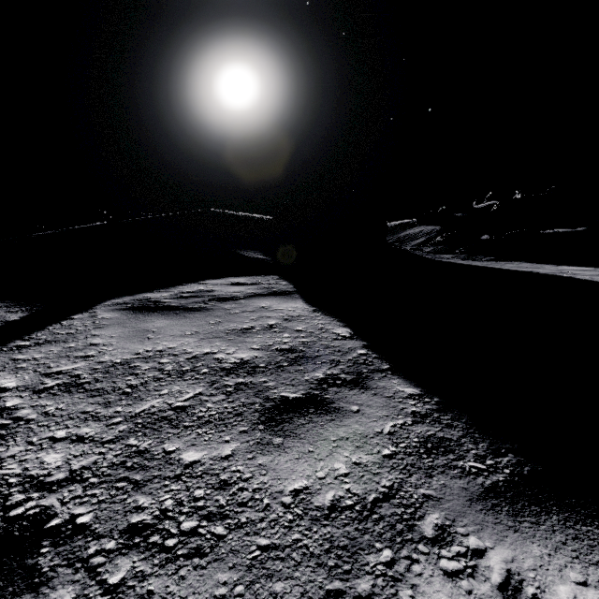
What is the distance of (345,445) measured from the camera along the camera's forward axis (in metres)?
1.43

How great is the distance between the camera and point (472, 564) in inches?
35.9

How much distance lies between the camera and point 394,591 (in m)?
0.85

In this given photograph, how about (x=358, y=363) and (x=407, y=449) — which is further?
(x=358, y=363)

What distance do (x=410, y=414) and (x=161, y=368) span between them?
5.67ft

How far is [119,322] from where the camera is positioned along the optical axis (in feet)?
10.8

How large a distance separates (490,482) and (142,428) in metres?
1.62

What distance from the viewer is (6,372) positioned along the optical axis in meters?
2.16

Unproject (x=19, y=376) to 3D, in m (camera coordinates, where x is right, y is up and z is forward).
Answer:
(-1.96, -0.54, 2.09)

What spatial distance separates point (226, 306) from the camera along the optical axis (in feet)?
13.0

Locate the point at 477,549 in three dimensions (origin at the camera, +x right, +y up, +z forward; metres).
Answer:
(0.57, -0.80, 0.95)

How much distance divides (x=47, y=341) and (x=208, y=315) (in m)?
1.47

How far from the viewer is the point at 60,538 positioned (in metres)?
1.00

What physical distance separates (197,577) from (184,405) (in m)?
0.95

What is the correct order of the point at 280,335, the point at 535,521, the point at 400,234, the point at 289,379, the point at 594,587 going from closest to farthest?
the point at 594,587 < the point at 535,521 < the point at 289,379 < the point at 280,335 < the point at 400,234

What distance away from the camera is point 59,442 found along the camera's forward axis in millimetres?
1454

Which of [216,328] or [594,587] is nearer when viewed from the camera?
[594,587]

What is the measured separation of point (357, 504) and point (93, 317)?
3.56 metres

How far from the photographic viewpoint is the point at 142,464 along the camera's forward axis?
1.32m

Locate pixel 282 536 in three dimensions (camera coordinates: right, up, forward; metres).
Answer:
(-0.06, -0.80, 1.01)

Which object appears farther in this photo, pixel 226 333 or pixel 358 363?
pixel 226 333

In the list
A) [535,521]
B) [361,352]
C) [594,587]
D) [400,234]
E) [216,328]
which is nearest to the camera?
[594,587]

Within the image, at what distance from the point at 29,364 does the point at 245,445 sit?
6.53ft
